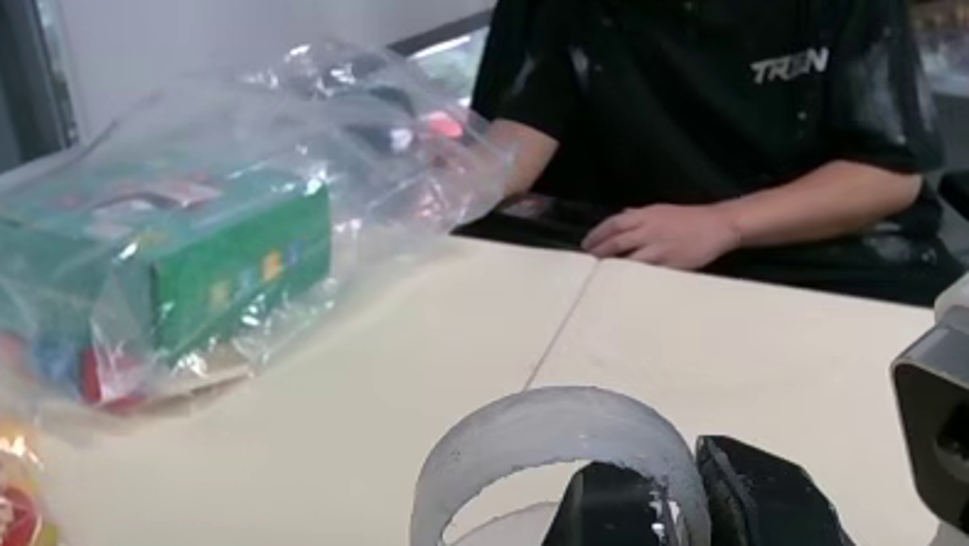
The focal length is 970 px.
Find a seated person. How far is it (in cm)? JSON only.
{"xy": [704, 52], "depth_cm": 104.0}
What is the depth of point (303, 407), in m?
0.52
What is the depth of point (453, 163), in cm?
66.2
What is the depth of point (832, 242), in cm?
110.2
